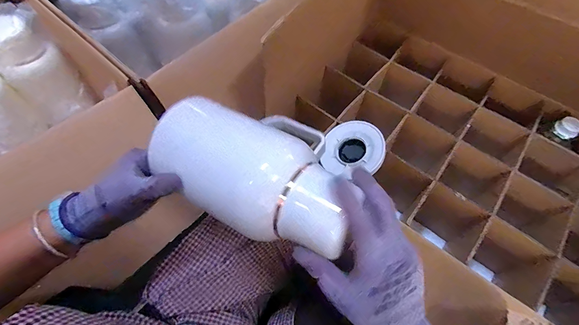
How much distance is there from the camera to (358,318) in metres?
0.28

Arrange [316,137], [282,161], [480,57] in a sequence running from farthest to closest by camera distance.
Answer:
[480,57]
[316,137]
[282,161]

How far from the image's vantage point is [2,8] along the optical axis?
62.2 cm

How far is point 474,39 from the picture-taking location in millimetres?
704

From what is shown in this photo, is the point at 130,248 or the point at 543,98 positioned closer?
the point at 130,248

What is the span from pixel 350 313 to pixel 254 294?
0.744 ft

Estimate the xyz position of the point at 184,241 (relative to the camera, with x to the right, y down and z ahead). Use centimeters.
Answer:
(-16.3, 12.3, 48.2)

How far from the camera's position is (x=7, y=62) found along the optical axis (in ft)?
2.09

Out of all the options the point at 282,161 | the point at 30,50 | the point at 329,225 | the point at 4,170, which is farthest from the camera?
the point at 30,50

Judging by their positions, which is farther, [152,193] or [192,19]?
[192,19]

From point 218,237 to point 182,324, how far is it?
4.78 inches

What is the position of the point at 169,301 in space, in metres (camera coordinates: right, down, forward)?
(-0.167, 0.194, 0.431)

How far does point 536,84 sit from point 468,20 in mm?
202

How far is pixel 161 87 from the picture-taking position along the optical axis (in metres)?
0.56

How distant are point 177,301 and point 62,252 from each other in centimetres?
15.9

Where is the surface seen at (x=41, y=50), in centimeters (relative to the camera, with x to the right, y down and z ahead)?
(-52.2, -23.6, 65.3)

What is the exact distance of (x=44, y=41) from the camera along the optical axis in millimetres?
648

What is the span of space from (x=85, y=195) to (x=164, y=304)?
7.42 inches

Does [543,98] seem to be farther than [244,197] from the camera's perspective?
Yes

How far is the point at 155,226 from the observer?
0.55m

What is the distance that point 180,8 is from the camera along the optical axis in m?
0.66

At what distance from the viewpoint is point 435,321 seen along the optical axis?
0.53m

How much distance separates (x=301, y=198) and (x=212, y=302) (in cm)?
25.1
